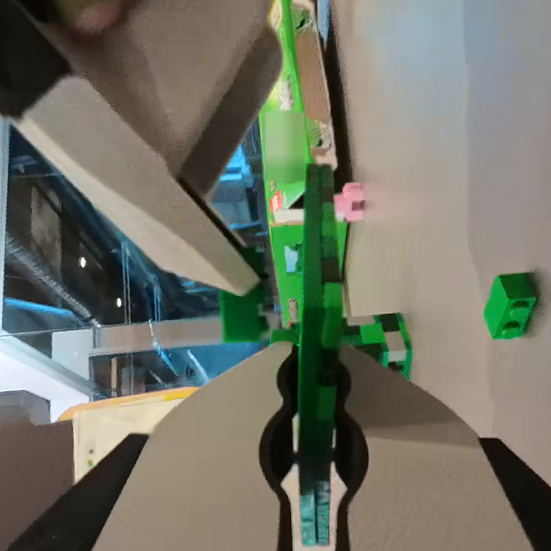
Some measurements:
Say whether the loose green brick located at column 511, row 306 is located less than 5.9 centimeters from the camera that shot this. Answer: nope
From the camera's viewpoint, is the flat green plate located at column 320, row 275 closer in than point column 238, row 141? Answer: yep
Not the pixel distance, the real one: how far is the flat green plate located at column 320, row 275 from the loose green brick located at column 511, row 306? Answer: 66 millimeters
